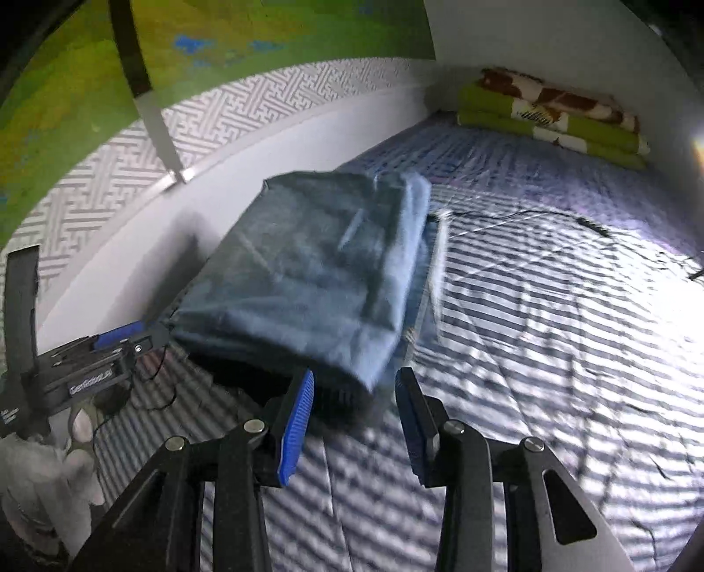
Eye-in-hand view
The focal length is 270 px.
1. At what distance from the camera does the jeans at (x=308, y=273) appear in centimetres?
25 centimeters
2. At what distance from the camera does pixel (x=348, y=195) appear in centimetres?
32 centimeters
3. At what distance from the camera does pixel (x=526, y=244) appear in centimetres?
37 centimeters
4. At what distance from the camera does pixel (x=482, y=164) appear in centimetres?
61 centimeters
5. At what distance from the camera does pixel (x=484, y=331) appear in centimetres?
29 centimeters
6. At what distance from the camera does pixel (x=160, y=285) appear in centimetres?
49 centimeters
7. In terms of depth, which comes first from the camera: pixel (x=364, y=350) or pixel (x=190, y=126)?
Pixel (x=364, y=350)
